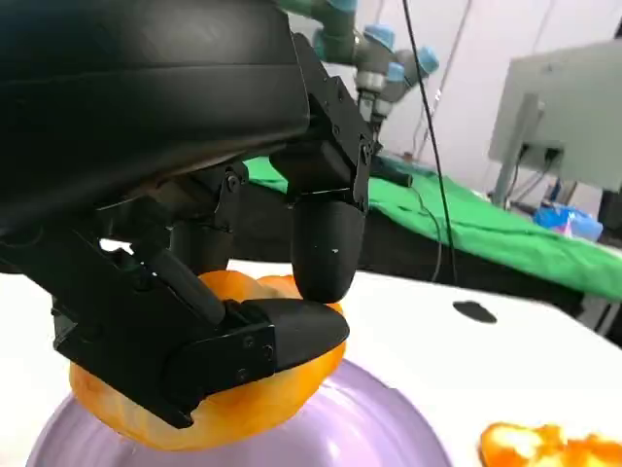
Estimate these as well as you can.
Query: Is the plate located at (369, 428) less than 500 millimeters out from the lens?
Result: Yes.
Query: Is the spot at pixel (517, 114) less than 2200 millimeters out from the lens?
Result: Yes.
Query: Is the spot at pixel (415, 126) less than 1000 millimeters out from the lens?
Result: No.
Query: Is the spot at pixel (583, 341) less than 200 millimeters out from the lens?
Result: No.
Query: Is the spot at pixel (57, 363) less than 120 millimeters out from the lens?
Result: No.
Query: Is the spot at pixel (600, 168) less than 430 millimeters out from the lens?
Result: No.
